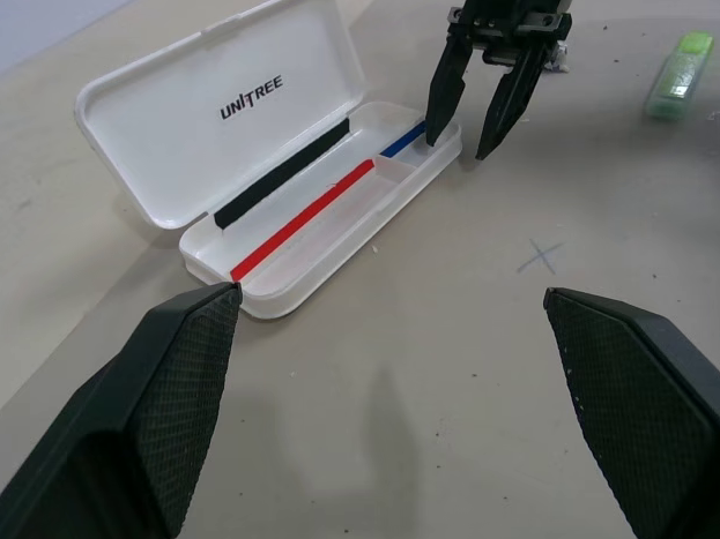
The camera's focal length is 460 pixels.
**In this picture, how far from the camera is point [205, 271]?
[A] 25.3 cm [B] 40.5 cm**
[A] 25.3 cm

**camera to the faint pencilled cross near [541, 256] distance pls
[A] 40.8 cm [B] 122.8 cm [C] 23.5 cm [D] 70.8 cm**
[C] 23.5 cm

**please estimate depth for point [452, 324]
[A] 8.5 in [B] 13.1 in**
[A] 8.5 in

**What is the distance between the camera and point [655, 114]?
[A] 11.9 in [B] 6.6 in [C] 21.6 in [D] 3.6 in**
[A] 11.9 in

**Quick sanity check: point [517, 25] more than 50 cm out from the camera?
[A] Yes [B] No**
[B] No

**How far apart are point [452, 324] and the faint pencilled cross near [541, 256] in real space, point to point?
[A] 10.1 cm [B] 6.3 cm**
[B] 6.3 cm

